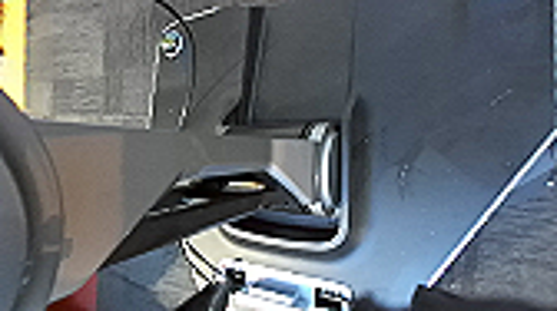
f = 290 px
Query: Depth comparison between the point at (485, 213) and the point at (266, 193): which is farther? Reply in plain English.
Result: Checking the point at (485, 213) against the point at (266, 193), the farther from the camera turns out to be the point at (485, 213).
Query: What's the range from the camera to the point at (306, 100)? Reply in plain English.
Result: The camera sees the point at (306, 100) at a depth of 48.7 cm.
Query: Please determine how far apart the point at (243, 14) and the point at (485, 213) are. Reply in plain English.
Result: In the real scene, the point at (243, 14) and the point at (485, 213) are separated by 49.1 cm, point to point.
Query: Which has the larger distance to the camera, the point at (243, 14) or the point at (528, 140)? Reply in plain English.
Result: Between the point at (243, 14) and the point at (528, 140), the more distant from the lens is the point at (243, 14).
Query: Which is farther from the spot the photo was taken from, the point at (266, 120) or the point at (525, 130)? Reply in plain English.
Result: Looking at the point at (266, 120) and the point at (525, 130), the one further back is the point at (266, 120).
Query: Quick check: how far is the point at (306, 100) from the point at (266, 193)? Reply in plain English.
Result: The 3D distance between the point at (306, 100) and the point at (266, 193) comes to 24.3 cm.
